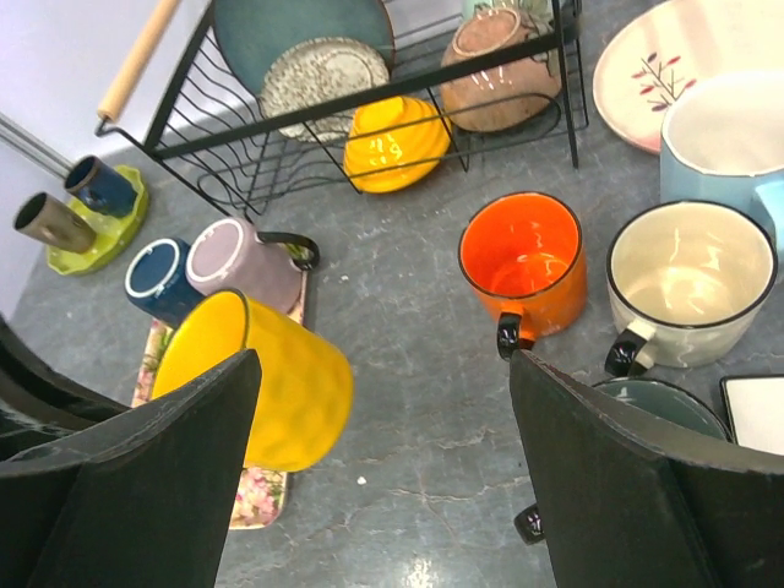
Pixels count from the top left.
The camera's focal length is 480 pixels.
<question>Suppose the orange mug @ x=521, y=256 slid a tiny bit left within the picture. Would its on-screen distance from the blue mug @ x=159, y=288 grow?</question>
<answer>no</answer>
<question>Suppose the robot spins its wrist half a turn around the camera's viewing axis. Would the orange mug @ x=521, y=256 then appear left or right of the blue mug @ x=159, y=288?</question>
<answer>left</answer>
